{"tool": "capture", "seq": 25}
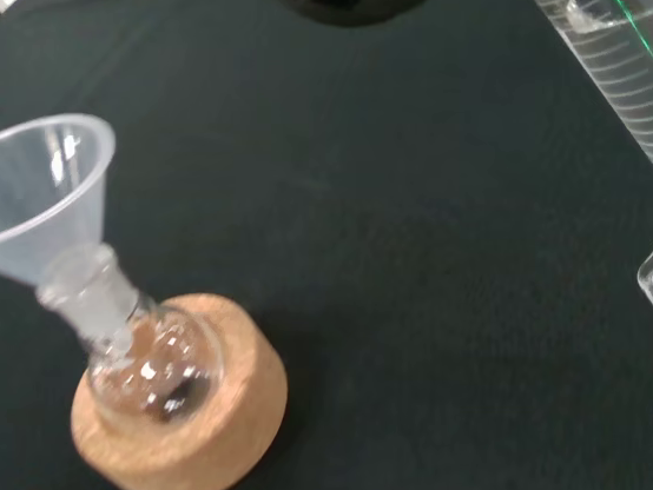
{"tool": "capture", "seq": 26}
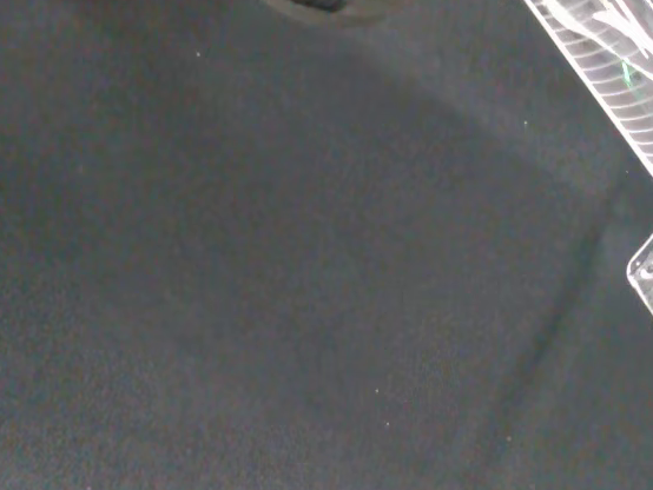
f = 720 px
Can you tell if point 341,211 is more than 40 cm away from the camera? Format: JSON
{"estimate": false}

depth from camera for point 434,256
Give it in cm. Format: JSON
{"estimate_cm": 27.0}

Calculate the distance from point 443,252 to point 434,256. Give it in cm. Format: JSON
{"estimate_cm": 0.4}

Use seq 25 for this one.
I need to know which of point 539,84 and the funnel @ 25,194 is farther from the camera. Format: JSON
{"estimate": "point 539,84"}

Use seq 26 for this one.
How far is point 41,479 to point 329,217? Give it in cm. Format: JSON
{"estimate_cm": 13.2}

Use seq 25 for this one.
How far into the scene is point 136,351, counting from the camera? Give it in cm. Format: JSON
{"estimate_cm": 25.1}

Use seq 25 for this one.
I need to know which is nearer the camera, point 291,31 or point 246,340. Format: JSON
{"estimate": "point 246,340"}

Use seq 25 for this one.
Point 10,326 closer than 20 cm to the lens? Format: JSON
{"estimate": false}

